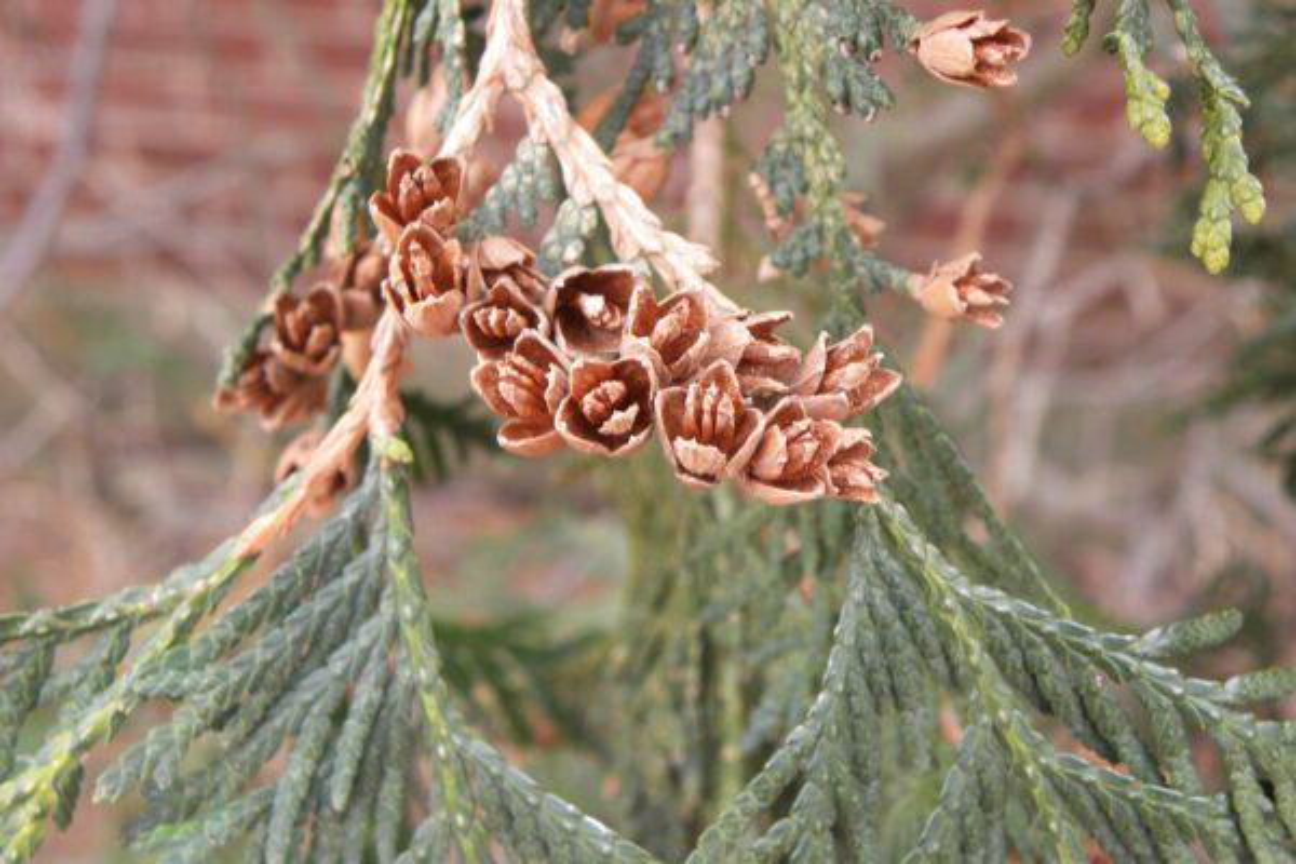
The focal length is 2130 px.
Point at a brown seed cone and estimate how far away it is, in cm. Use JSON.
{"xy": [707, 426], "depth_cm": 16.4}
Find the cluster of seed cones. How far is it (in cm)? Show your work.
Location: (595, 353)
Opposite edges: (284, 301), (867, 430)
Span in the image = sqrt((867 - 284)^2 + (430 - 301)^2) = 597 px
Real span: about 4.8 cm
Distance from the camera = focal length * real span / span in the image = 2130 * 4.8 / 597 = 17.1 cm
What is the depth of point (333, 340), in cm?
20.2
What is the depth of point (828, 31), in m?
0.183
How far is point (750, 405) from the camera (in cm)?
16.7
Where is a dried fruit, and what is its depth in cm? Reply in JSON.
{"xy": [525, 394], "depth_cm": 16.9}
